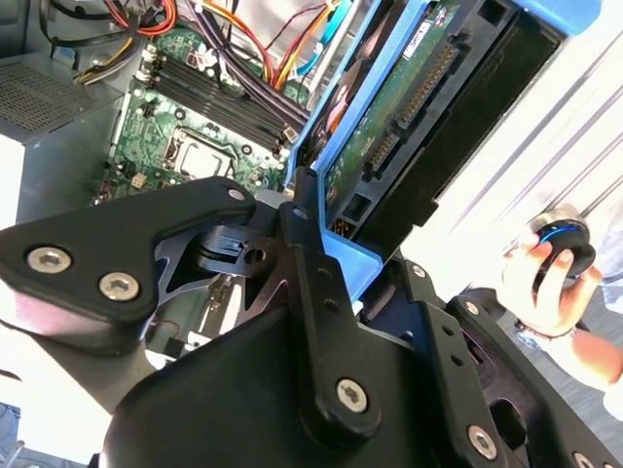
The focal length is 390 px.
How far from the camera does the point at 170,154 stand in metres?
0.409

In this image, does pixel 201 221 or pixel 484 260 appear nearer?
pixel 201 221

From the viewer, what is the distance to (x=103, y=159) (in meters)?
0.420

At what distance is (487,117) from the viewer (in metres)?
0.106

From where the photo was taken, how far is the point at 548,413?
0.086 metres

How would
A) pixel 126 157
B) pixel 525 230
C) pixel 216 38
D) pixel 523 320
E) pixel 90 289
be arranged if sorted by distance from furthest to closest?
pixel 523 320 → pixel 525 230 → pixel 126 157 → pixel 216 38 → pixel 90 289

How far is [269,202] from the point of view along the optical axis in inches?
5.03

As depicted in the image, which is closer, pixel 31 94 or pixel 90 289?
pixel 90 289

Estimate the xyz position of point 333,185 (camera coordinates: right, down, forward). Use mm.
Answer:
(8, -17, 142)

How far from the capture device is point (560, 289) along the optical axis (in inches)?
16.67

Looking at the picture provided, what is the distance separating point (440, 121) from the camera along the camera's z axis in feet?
0.360

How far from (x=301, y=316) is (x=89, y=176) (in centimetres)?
40.5

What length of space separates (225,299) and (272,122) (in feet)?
0.698

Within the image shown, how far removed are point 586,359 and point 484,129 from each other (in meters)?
0.601

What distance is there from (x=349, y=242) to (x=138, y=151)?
35.9 cm

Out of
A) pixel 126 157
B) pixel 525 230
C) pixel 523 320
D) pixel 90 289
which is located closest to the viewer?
pixel 90 289

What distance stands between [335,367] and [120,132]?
42.1 cm

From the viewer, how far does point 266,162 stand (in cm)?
41.1

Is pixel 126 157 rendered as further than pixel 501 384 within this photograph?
Yes

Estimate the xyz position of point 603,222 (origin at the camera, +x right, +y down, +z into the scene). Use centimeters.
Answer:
(34.4, -1.1, 44.8)

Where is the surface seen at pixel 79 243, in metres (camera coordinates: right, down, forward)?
(-0.044, 0.002, 0.072)

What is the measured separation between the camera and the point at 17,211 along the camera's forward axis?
292mm

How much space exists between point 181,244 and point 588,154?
458 millimetres
